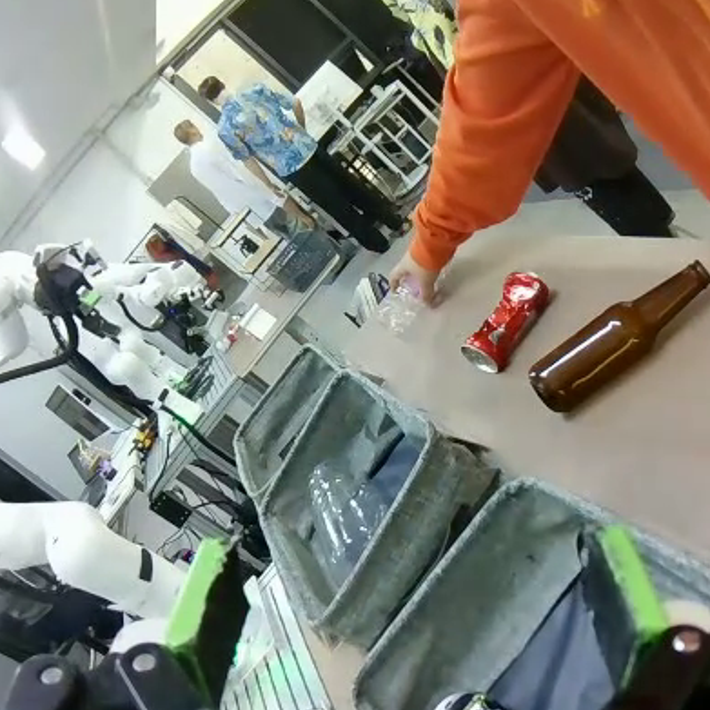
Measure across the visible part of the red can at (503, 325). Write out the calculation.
True size ≈ 12.7 cm
Edge pixels: (477, 365), (537, 276)
Size in the image = √((537 - 477)² + (365 - 276)²) = 107 px
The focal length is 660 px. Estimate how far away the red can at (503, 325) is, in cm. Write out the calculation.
Depth = focal length · true size / size in the image = 660 · 12.7 / 107 = 78.3 cm
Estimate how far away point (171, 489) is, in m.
2.44
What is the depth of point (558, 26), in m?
0.51
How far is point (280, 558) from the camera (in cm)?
70.7
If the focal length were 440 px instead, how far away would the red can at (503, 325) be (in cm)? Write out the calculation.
Depth = focal length · true size / size in the image = 440 · 12.7 / 107 = 52.2 cm
